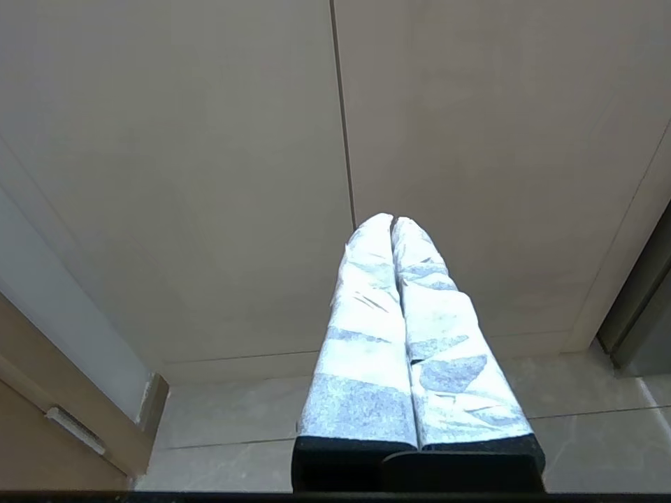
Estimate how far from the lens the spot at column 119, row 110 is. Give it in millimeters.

Estimated at 548 mm.

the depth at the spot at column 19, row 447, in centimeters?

Somewhere near 58.2 cm.

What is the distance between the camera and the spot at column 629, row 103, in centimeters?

The spot at column 629, row 103 sits about 57.6 cm away.

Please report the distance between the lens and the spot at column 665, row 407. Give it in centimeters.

The camera is 89.2 cm from the spot at column 665, row 407.

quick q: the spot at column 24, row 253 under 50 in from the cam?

yes

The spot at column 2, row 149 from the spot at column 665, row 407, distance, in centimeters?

The distance is about 121.7 cm.

